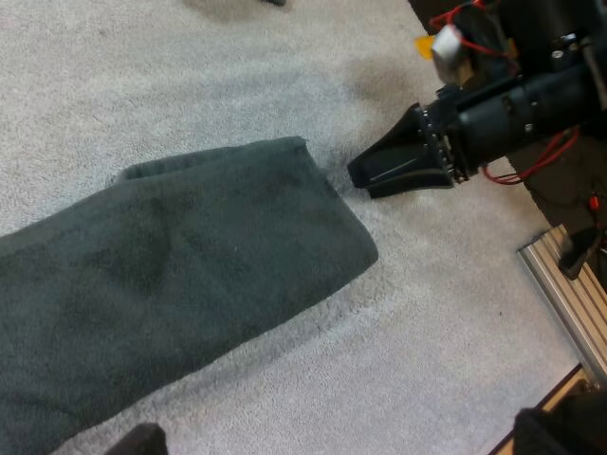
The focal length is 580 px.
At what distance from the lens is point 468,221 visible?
1.838 ft

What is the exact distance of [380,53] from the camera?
590 mm

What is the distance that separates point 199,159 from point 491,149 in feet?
0.678

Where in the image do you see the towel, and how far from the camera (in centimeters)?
[172, 285], 37.7 centimeters

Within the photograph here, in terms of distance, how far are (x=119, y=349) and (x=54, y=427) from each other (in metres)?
0.054

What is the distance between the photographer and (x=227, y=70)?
474mm

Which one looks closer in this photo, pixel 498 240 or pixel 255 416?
pixel 255 416

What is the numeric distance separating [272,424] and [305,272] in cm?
11.2

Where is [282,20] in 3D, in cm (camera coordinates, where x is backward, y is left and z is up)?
(-53.0, 3.0, 19.9)

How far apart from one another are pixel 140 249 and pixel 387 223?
8.54 inches

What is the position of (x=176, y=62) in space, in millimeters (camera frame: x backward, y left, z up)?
(-450, 107, 136)

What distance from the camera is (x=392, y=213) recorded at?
509 millimetres

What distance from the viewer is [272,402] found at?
1.253 ft

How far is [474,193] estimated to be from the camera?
0.583 meters

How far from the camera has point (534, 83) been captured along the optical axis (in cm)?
37.5

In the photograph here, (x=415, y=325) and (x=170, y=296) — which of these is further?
(x=415, y=325)

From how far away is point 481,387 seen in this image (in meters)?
0.485
